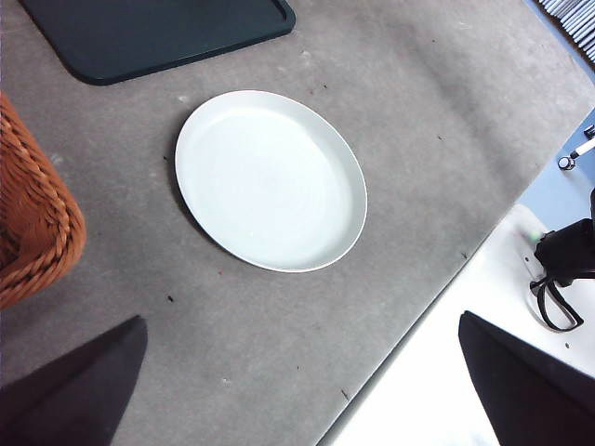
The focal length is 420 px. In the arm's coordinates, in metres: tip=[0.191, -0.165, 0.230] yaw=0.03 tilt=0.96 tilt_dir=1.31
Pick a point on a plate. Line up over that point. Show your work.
Plate: pixel (271, 181)
Where the gripper would land: (190, 416)
Error right in the picture ≈ 0.046 m
Error up in the picture ≈ 0.202 m
Picture right, in the arm's axes = (cos(yaw), sin(yaw)) = (cos(0.03), sin(0.03)) = (1.000, 0.030)
Picture up, in the arm's axes = (-sin(yaw), cos(yaw)) = (-0.030, 1.000)
Move = error right * picture right + error up * picture up = 0.046 * (1.000, 0.030) + 0.202 * (-0.030, 1.000) = (0.040, 0.203) m
Target = tip + move = (0.191, -0.165) + (0.040, 0.203) = (0.231, 0.038) m
Length of the move = sqrt(0.040^2 + 0.203^2) = 0.207 m
Lined up before the move (within 0.02 m)? 0.207 >= 0.02, so no
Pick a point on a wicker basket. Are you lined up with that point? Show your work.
Wicker basket: pixel (42, 222)
Where the gripper would land: (190, 416)
Error right in the picture ≈ -0.110 m
Error up in the picture ≈ 0.095 m
Picture right, in the arm's axes = (cos(yaw), sin(yaw)) = (cos(0.03), sin(0.03)) = (1.000, 0.030)
Picture up, in the arm's axes = (-sin(yaw), cos(yaw)) = (-0.030, 1.000)
Move = error right * picture right + error up * picture up = -0.110 * (1.000, 0.030) + 0.095 * (-0.030, 1.000) = (-0.113, 0.092) m
Target = tip + move = (0.191, -0.165) + (-0.113, 0.092) = (0.078, -0.073) m
Length of the move = sqrt((-0.113)^2 + 0.092^2) = 0.146 m
Lined up (within 0.02 m)? 0.146 >= 0.02, so no
